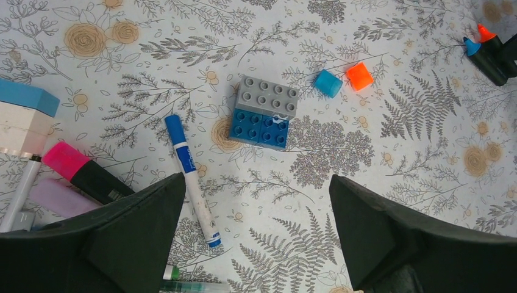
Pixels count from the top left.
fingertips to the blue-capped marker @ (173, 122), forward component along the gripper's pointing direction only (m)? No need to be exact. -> 0.12 m
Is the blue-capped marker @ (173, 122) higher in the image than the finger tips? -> yes
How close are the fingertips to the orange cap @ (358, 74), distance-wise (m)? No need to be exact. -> 0.26 m
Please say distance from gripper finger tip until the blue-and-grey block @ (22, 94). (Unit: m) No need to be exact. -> 0.23 m
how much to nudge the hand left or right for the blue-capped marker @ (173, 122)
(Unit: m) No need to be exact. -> 0.09 m left
